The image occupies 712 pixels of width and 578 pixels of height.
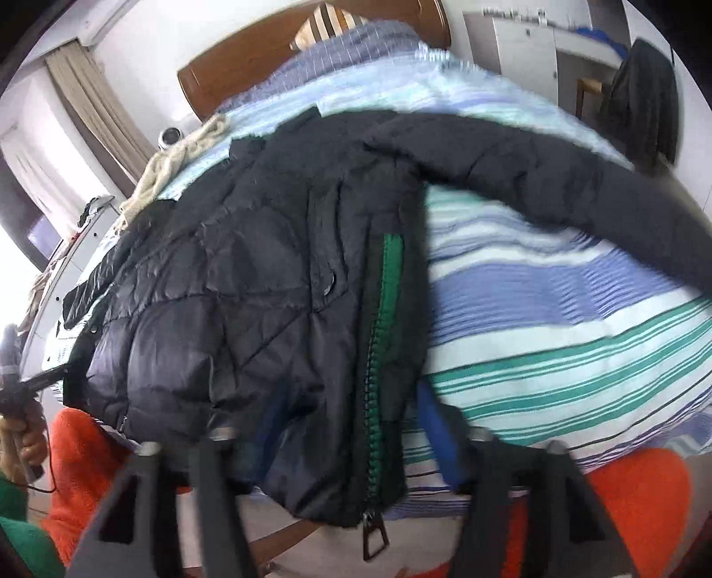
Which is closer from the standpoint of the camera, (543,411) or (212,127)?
(543,411)

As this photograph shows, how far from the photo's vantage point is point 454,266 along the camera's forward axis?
0.590 ft

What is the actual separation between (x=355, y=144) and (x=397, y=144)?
66mm

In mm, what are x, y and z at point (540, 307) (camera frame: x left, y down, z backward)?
(-117, 0, -147)

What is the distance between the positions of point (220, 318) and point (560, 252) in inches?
10.24

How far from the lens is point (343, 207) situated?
209mm

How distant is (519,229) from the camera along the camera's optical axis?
0.612ft

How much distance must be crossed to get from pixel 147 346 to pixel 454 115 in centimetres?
40.2

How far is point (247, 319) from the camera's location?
17.2 cm

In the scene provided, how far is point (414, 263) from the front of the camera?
16.6 cm

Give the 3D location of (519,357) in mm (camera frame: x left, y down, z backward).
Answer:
(-92, 28, -134)

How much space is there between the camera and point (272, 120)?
677 mm

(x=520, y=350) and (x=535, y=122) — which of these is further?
(x=535, y=122)

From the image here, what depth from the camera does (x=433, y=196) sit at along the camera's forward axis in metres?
0.230

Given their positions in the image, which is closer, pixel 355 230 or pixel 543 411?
pixel 543 411

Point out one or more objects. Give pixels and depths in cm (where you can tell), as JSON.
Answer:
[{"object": "black handle", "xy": [35, 471]}, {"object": "jacket", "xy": [244, 266], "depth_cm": 19.7}]

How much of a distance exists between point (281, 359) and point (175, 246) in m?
0.224

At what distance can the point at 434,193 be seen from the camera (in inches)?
9.14
